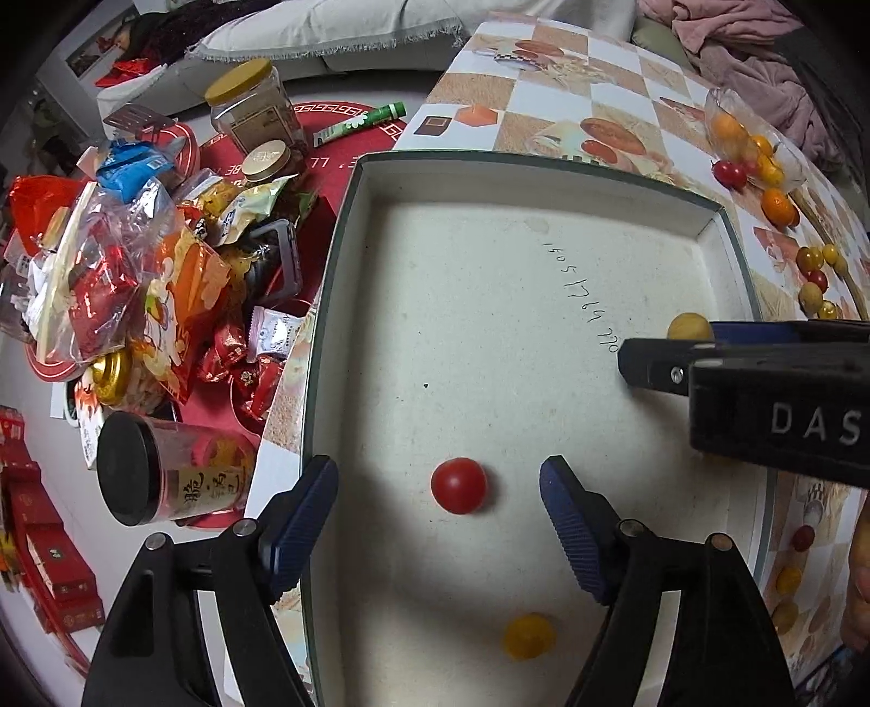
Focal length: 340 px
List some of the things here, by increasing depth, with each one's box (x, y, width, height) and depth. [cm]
- yellow cherry tomato: [502, 613, 54, 48], 10.0 cm
- red cherry tomato: [431, 457, 56, 57], 11.4 cm
- white shallow box: [302, 151, 470, 556], 14.9 cm
- red cherry tomato: [581, 140, 37, 25], 17.6 cm
- orange snack bag: [134, 226, 96, 178], 25.8 cm
- green tube: [313, 102, 93, 46], 42.3 cm

